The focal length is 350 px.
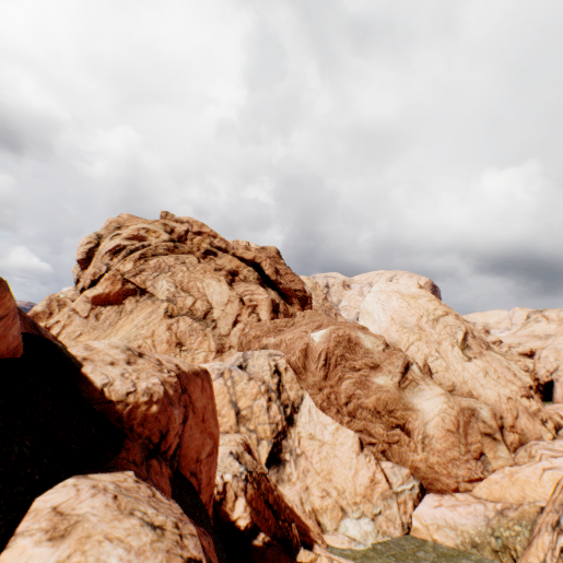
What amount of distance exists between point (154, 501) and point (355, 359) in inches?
1050

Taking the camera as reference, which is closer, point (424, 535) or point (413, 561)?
point (413, 561)

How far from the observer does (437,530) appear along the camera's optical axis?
2181cm

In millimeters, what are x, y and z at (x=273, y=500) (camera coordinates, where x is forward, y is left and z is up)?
(18026, 354, -11093)

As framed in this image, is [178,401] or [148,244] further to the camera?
[148,244]

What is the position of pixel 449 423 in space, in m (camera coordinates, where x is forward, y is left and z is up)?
(26.09, -12.82, -10.84)

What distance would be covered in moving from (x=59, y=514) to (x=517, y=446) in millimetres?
34845

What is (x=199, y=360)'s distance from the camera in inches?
1408

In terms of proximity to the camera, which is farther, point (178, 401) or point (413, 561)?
point (413, 561)

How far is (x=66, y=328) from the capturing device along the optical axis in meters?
37.1

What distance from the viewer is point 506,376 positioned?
33.1m

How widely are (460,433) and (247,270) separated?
31.8 meters

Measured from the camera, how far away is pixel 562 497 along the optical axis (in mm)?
13545

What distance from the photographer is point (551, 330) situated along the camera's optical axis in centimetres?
7490

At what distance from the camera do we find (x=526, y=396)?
32597mm

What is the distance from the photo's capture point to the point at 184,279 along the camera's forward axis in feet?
134

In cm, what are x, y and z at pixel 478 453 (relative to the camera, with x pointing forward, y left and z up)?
(2586, -1489, -1301)

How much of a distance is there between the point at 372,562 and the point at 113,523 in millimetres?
20506

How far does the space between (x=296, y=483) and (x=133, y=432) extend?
20801 mm

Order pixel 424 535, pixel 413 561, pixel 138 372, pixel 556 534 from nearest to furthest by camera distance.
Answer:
pixel 138 372 → pixel 556 534 → pixel 413 561 → pixel 424 535

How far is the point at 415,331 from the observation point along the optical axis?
1420 inches

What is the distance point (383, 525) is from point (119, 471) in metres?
23.2

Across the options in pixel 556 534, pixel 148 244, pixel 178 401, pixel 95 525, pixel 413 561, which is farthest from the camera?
pixel 148 244
